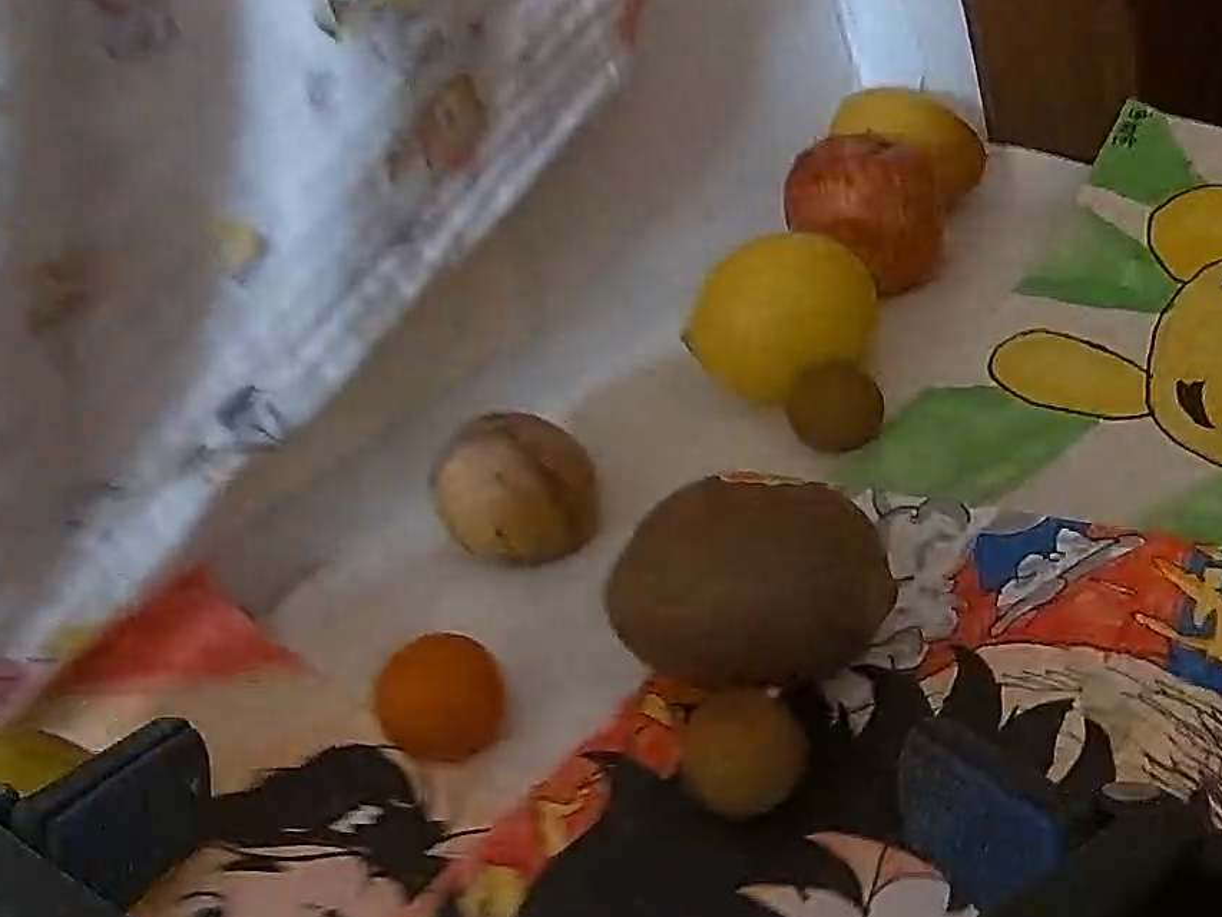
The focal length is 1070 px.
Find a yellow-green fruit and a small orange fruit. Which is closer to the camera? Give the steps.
Yellow-green fruit: at (784, 307), depth ≈ 32.2 cm
Small orange fruit: at (441, 701), depth ≈ 25.4 cm
Depths: 25.4 < 32.2
Closer: small orange fruit
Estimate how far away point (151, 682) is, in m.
0.310
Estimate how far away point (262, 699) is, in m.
0.301
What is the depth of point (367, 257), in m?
0.303
